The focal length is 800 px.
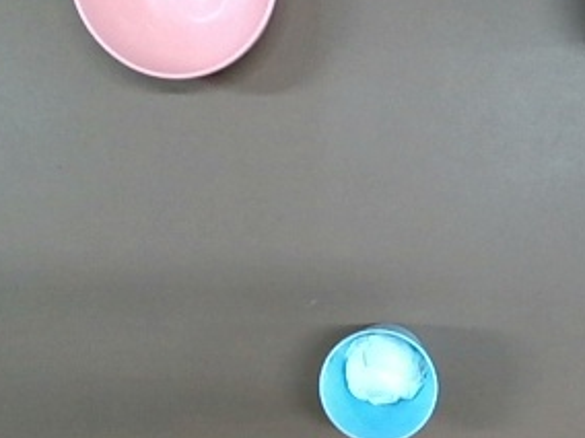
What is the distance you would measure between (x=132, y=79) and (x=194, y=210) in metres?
0.10

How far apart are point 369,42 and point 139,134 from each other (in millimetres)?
179

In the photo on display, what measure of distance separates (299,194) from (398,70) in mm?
112

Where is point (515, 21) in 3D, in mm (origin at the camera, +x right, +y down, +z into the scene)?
(155, -138, 554)

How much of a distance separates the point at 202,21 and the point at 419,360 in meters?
0.28

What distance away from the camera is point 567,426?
1.835 ft

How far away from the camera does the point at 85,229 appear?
2.043ft

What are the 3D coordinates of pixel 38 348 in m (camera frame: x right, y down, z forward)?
(-0.189, 0.100, 0.635)

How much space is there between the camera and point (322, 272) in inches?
23.24

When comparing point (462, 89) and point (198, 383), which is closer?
point (462, 89)

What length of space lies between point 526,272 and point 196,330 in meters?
0.25

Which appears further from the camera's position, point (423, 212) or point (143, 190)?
point (143, 190)

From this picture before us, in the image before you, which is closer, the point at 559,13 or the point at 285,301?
the point at 559,13

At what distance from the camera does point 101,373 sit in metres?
0.63

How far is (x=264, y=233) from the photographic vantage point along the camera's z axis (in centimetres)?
59.7

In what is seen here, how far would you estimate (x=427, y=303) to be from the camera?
57.6cm

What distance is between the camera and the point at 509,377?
56.7 centimetres

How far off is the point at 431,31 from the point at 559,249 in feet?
0.59

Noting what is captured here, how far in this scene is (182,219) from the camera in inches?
23.94

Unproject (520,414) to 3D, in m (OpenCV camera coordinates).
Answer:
(0.168, 0.145, 0.566)

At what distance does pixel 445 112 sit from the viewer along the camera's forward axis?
1.859ft
